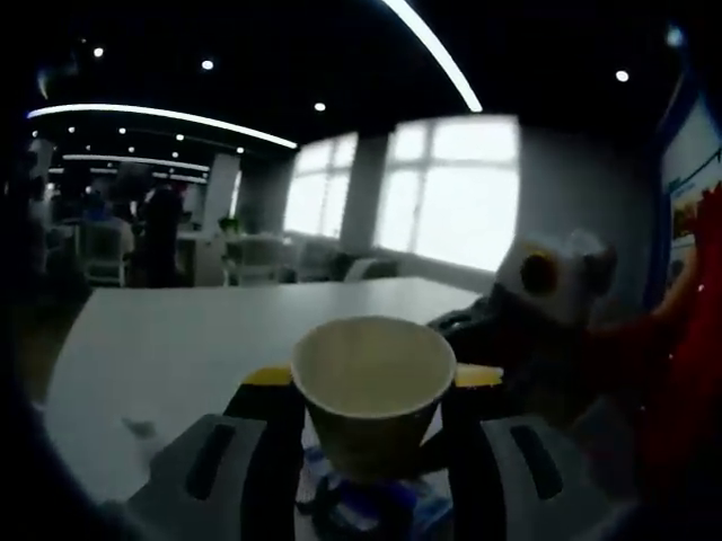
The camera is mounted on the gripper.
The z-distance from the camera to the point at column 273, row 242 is 8.0 feet.
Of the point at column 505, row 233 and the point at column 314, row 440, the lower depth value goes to the point at column 314, row 440.
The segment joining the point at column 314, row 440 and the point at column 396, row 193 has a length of 9.8 feet.
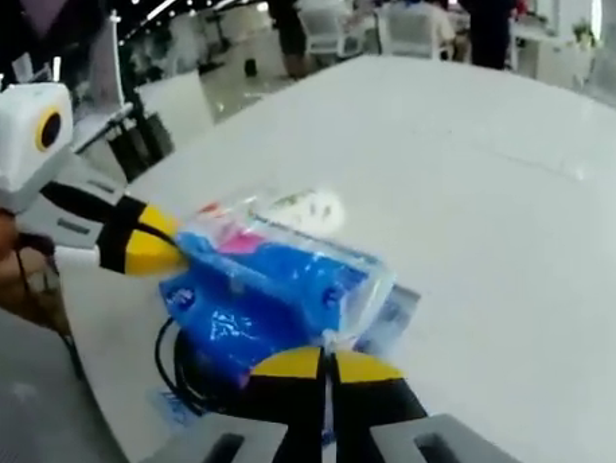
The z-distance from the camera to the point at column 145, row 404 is 0.6 feet.
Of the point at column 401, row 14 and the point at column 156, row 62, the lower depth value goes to the point at column 401, row 14.
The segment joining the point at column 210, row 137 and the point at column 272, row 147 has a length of 0.7 feet.
